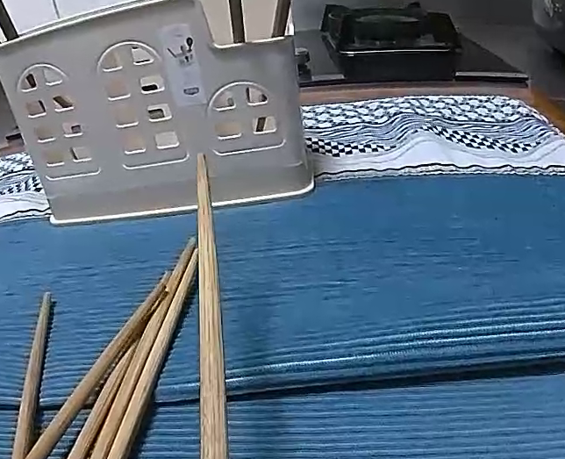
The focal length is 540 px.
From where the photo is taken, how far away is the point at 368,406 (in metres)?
0.210

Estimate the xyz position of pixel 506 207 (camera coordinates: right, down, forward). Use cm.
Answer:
(14.2, -2.0, 32.4)

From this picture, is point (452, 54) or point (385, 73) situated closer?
point (385, 73)

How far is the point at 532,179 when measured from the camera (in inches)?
14.05

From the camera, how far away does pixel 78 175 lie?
0.355 metres

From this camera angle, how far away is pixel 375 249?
295 mm

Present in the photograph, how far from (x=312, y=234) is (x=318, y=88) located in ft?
1.436

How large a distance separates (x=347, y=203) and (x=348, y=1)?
86.0cm

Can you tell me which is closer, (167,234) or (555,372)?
(555,372)

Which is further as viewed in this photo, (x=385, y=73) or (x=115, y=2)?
(x=115, y=2)

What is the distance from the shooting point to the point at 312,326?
24.2 centimetres

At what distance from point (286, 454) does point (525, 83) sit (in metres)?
0.674

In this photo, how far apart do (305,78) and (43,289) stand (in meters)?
0.537

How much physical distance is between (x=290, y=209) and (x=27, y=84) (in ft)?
0.625

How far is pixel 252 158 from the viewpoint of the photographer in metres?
0.347

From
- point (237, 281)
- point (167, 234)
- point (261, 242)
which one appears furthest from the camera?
point (167, 234)

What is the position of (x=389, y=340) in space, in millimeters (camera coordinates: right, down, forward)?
(46, 46, 225)

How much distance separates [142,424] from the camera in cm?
21.2

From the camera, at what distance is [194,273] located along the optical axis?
0.283 meters

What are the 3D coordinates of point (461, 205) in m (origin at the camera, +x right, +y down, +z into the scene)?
(0.113, -0.019, 0.331)

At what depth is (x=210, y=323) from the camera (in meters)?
0.171

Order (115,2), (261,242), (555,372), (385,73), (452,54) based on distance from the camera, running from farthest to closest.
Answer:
(115,2) → (452,54) → (385,73) → (261,242) → (555,372)

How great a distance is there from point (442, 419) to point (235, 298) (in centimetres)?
11.9
